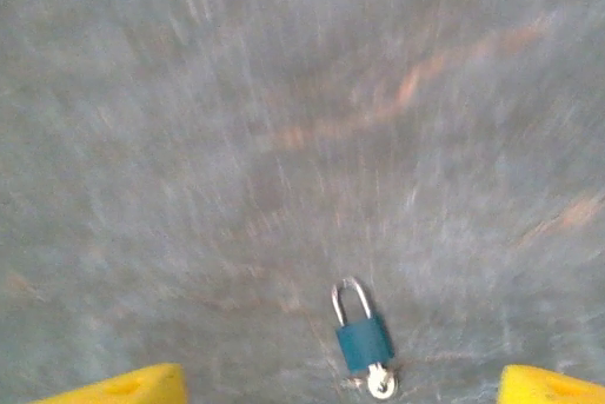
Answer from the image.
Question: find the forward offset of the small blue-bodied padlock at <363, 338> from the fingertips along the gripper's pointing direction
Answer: 11.8 centimetres.

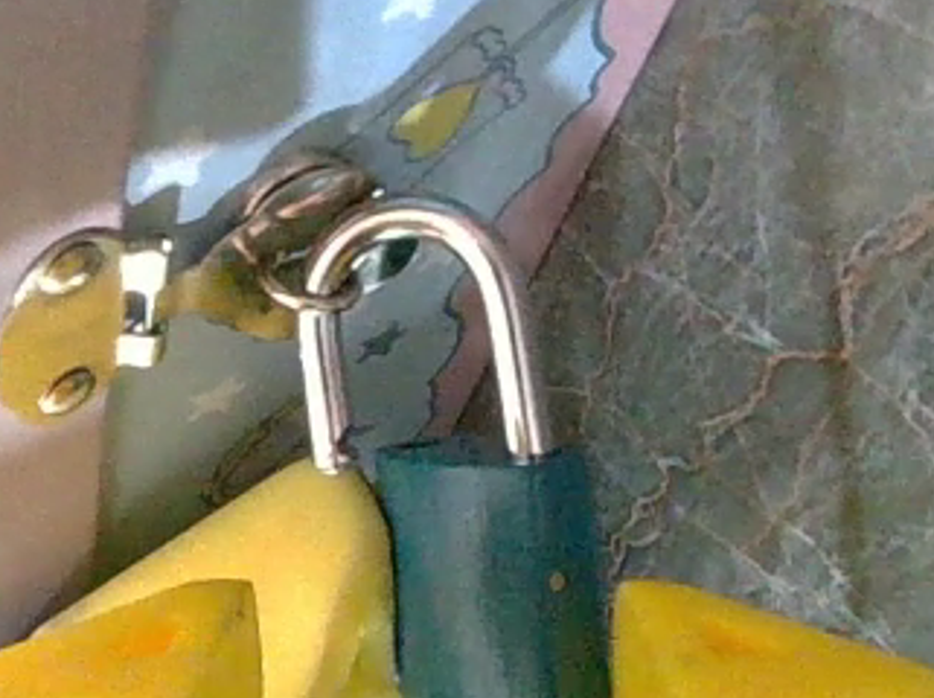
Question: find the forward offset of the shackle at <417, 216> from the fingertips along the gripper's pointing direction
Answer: 1.9 centimetres.

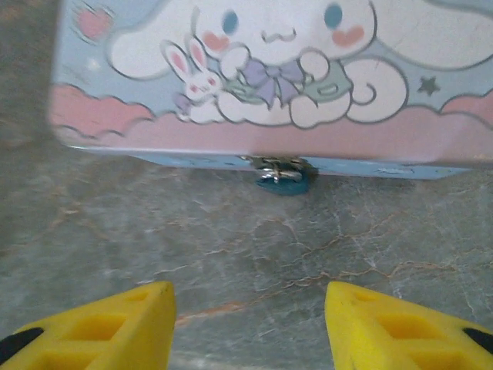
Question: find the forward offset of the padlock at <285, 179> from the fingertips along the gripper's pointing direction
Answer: 5.5 centimetres.

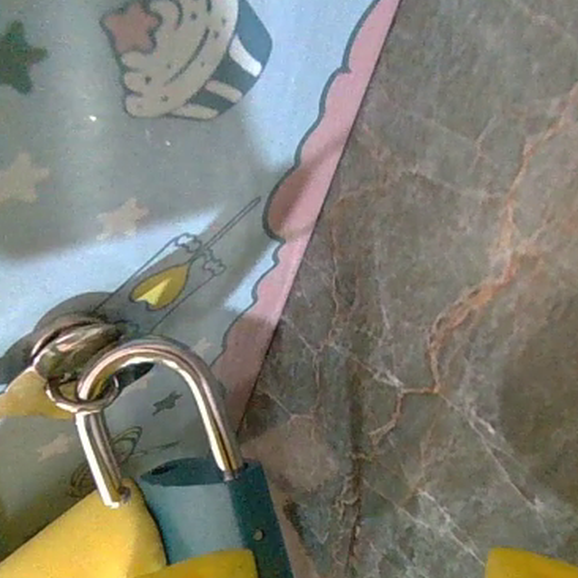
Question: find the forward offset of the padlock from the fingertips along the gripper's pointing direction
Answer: 1.2 centimetres.

